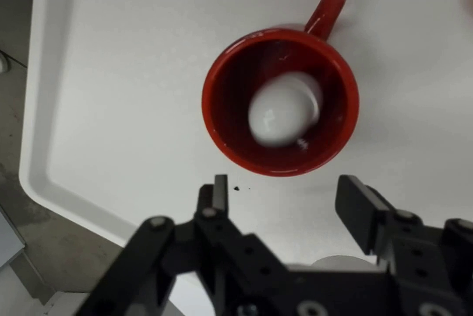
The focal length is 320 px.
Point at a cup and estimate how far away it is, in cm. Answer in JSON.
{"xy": [272, 52], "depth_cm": 24.4}
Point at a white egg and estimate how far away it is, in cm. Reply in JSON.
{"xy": [284, 111], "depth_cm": 20.3}
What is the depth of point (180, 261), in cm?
11.6
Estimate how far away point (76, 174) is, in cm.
37.9
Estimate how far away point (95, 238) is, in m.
1.681
